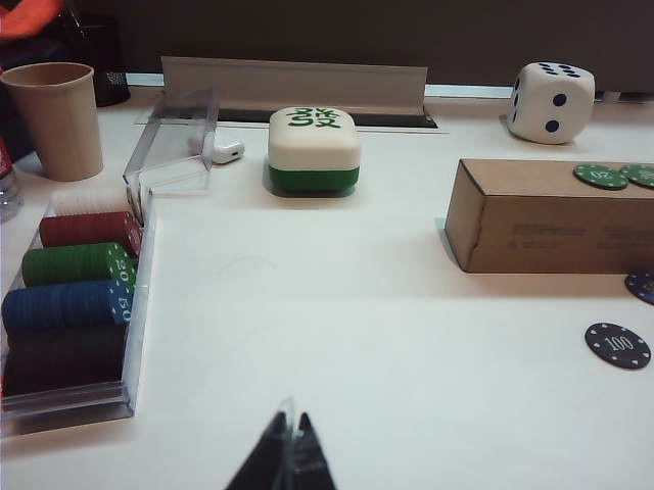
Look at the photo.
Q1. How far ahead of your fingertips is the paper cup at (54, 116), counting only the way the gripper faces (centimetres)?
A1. 34.5

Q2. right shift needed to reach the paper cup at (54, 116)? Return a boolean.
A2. false

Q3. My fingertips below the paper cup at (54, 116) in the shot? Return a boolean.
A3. true

